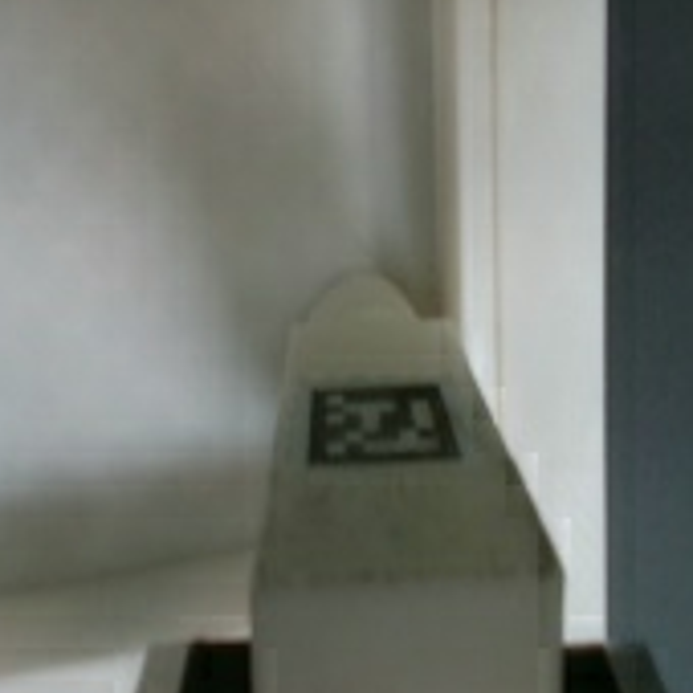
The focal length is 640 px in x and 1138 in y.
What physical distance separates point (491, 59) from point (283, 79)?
0.047m

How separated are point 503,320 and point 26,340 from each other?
0.347 ft

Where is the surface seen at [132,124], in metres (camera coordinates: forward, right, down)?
(0.143, -0.047, -0.028)

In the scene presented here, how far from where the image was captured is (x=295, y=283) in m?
0.148

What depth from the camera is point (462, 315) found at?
126mm

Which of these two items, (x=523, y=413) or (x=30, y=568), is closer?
(x=523, y=413)

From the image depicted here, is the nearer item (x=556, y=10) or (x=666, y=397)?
(x=556, y=10)

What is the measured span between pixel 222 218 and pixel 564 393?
0.252 feet

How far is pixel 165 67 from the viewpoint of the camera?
0.142 metres

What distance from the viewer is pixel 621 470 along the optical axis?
0.161 metres

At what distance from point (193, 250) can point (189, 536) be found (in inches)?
1.52

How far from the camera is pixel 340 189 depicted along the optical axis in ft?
0.480

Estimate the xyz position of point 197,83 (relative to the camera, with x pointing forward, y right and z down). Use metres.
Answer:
(0.142, -0.033, -0.033)

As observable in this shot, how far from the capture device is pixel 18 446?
0.493 ft

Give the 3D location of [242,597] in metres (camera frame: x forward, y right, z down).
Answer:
(0.146, -0.024, 0.032)

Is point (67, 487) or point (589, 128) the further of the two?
point (67, 487)

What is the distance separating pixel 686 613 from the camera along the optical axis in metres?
0.168

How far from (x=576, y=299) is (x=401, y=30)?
0.050m

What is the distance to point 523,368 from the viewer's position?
126mm

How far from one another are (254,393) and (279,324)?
11 mm

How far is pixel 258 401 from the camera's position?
0.151 meters
